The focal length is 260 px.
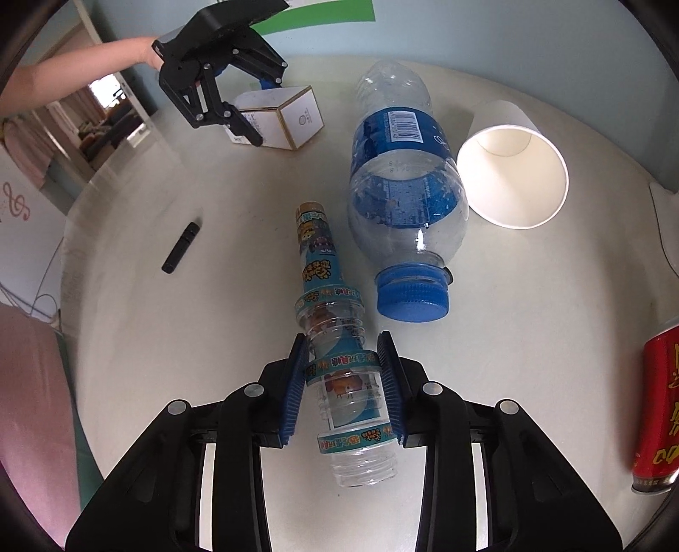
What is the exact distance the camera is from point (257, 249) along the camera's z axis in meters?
0.199

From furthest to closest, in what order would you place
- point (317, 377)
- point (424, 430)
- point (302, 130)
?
point (302, 130), point (317, 377), point (424, 430)

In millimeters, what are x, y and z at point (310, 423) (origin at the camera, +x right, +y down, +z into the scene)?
(-19, 82, 131)

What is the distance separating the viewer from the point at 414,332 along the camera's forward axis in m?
0.148

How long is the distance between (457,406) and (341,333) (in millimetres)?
61

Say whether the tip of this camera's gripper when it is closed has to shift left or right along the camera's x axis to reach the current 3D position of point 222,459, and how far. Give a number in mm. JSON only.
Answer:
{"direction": "left", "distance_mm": 31}

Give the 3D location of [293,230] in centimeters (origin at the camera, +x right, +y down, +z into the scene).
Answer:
(-3.9, -3.8, 20.1)

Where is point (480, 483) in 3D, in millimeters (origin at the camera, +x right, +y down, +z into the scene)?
(75, 112, 95)

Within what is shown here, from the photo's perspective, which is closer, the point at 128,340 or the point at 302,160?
the point at 128,340

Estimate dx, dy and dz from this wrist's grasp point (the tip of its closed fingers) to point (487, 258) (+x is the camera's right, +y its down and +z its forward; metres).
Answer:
(0.099, -0.050, 0.033)

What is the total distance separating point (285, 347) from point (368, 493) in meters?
0.102

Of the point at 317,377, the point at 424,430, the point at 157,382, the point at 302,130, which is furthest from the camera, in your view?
the point at 302,130

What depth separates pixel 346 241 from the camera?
19.0cm

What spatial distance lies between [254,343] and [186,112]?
22.9 cm

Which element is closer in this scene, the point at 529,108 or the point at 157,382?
the point at 157,382

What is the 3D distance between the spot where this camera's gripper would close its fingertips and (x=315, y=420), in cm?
4.6

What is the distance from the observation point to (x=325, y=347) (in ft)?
0.368

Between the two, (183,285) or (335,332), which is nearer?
(335,332)

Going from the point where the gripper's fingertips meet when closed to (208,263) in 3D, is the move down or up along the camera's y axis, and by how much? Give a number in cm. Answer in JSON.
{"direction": "up", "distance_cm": 4.9}

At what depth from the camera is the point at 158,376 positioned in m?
0.158

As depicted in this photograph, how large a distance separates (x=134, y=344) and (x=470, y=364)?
0.264 metres

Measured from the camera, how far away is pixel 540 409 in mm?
109

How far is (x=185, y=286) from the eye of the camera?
0.194 metres

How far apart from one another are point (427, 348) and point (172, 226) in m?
0.269

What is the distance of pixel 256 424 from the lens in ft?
0.213

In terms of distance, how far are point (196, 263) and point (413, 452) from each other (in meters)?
0.217

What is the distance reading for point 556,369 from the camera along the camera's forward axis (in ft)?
0.383
